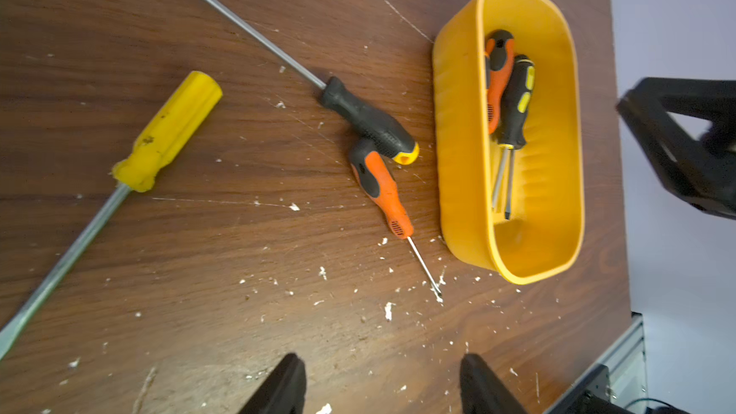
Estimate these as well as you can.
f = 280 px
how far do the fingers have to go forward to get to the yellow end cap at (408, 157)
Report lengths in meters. Approximately 0.158 meters.
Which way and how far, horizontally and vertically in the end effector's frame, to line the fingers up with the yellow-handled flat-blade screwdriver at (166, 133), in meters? In gripper coordinates, pointing the fingers straight at the yellow-handled flat-blade screwdriver at (166, 133) calls for a shift of 0.111 meters to the left and 0.049 meters up.
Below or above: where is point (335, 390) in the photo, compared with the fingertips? In the photo, point (335, 390) is below the fingertips.
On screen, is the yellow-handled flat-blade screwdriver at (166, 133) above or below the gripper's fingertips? The yellow-handled flat-blade screwdriver at (166, 133) appears above the gripper's fingertips in the 2D image.
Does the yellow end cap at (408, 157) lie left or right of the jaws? Right, that's it.
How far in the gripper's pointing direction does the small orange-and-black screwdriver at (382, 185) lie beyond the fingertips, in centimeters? The small orange-and-black screwdriver at (382, 185) is 13.4 centimeters ahead.
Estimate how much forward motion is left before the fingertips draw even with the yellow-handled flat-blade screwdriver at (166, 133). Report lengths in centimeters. Close to 8.4 centimeters.
